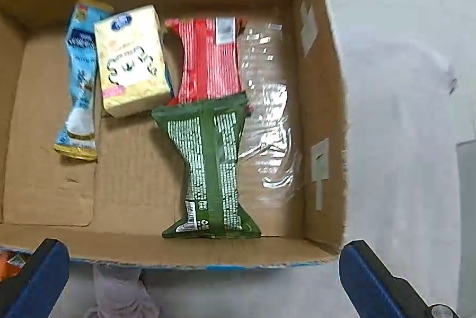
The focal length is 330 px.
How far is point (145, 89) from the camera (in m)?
0.29
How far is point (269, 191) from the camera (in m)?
0.30
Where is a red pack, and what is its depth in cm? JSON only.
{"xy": [210, 65], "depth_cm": 29.6}
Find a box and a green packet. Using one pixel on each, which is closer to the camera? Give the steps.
Box: pixel (0, 185), depth ~ 32.5 cm
Green packet: pixel (204, 129), depth ~ 27.3 cm
Depths: 27.3 < 32.5
Closer: green packet
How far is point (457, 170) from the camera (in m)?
0.29
